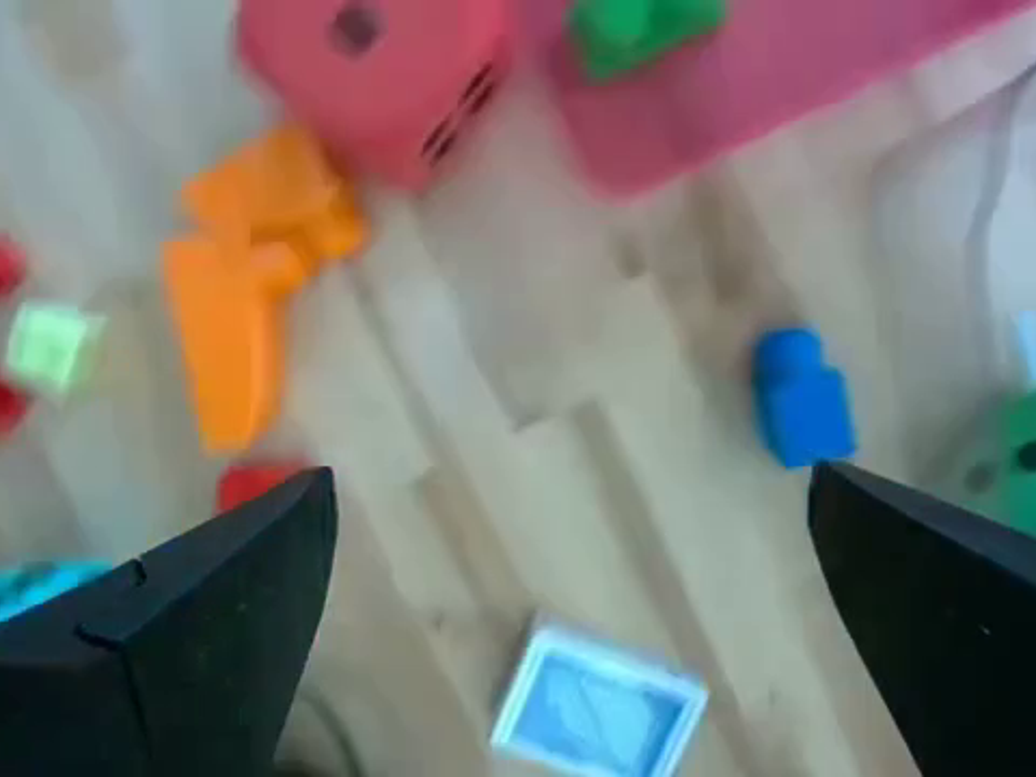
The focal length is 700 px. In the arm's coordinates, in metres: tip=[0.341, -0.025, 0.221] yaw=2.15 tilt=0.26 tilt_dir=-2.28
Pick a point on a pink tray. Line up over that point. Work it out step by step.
Pink tray: pixel (797, 52)
Where the gripper would land: (583, 372)
Gap right in the picture: about 0.095 m
Gap up in the picture: about 0.146 m
Picture right, in the arm's axes = (cos(yaw), sin(yaw)) = (cos(2.15), sin(2.15)) = (-0.547, 0.837)
Picture up, in the arm's axes = (-sin(yaw), cos(yaw)) = (-0.837, -0.547)
Move = gap right * picture right + gap up * picture up = 0.095 * (-0.547, 0.837) + 0.146 * (-0.837, -0.547) = (-0.174, 0.000) m
New position = tip + move = (0.341, -0.025) + (-0.174, 0.000) = (0.167, -0.025) m
Length of the move = sqrt((-0.174)^2 + 0.000^2) = 0.174 m
Lined up before the move (within 0.02 m)? 0.174 >= 0.02, so no
